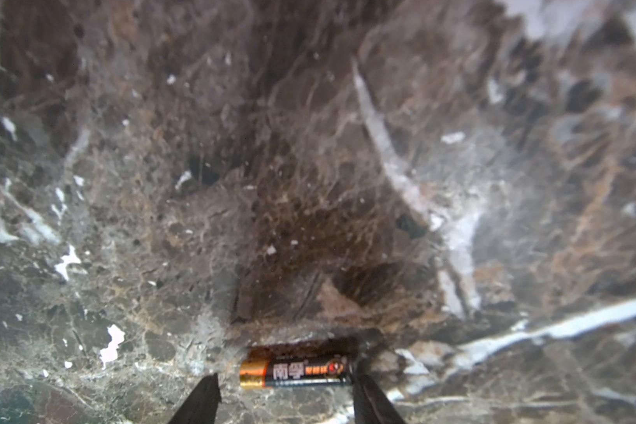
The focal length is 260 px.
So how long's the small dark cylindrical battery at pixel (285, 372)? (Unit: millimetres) 42 mm
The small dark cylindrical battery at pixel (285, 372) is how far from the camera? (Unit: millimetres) 95 mm
